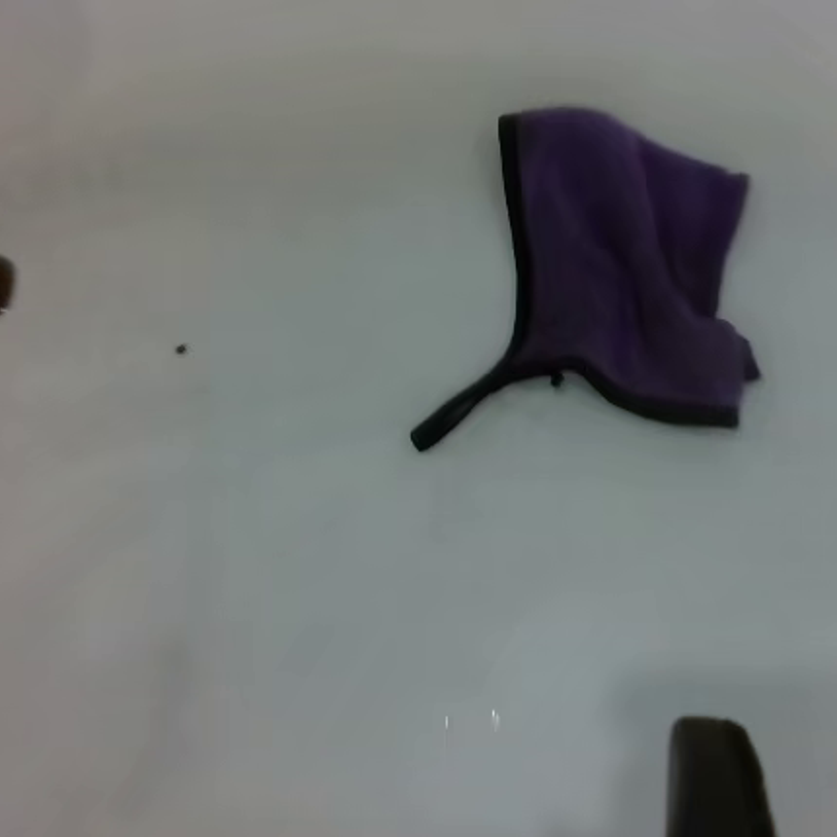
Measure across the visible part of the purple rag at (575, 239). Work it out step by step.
Real size ≈ 11.3 cm
Opposite edges: (569, 110), (583, 377)
Size in the image = √((583 − 569)² + (377 − 110)²) = 267 px
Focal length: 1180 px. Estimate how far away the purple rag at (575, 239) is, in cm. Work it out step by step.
Distance = focal length × real size / size in the image = 1180 × 11.3 / 267 = 49.9 cm
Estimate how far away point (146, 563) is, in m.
0.48
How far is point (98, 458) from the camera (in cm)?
48.9
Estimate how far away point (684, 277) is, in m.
0.48
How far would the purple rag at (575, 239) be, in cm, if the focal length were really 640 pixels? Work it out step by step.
Distance = focal length × real size / size in the image = 640 × 11.3 / 267 = 27.1 cm
